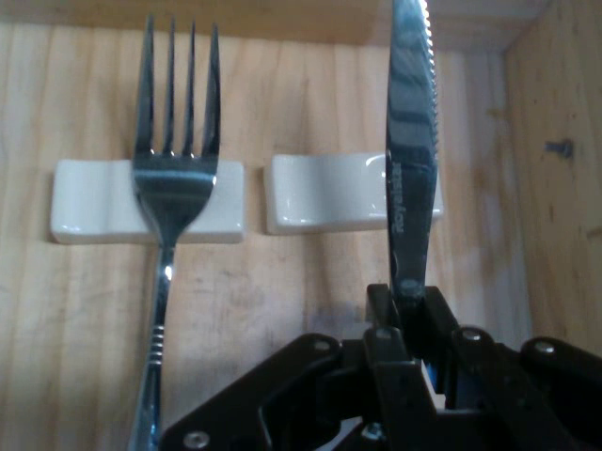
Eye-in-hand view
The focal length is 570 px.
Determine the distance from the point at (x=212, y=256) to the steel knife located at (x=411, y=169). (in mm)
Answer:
approximately 109 millimeters
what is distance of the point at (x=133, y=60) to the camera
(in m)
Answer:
approximately 0.257 meters
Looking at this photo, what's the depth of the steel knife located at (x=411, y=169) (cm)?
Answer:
approximately 16.0 centimeters
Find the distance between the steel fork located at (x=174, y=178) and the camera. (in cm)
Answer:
approximately 22.3 centimeters
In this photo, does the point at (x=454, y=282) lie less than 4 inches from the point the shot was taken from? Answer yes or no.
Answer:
no
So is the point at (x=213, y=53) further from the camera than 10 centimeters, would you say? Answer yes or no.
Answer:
yes
